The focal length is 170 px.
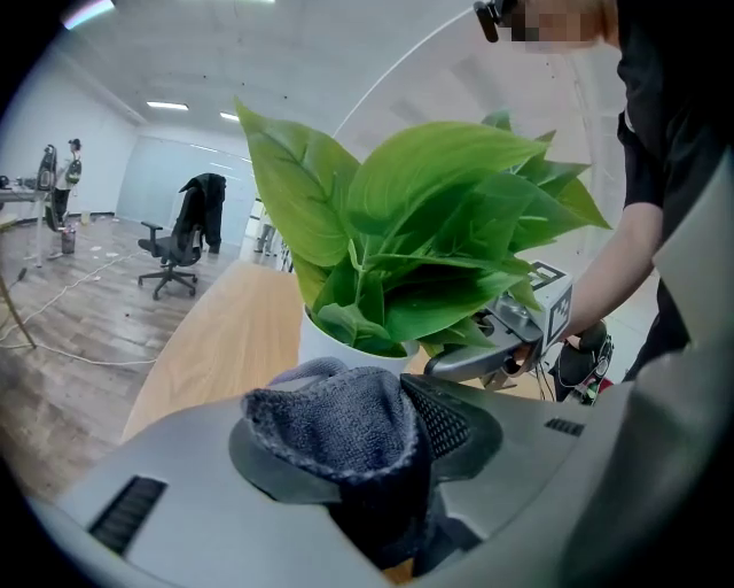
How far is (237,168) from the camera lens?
323.4 centimetres

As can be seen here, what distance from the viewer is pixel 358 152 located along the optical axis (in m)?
3.691

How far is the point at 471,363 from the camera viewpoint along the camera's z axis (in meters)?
0.130

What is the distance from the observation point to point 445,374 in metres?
0.129

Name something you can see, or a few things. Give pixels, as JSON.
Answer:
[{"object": "grey cloth", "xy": [333, 419]}]
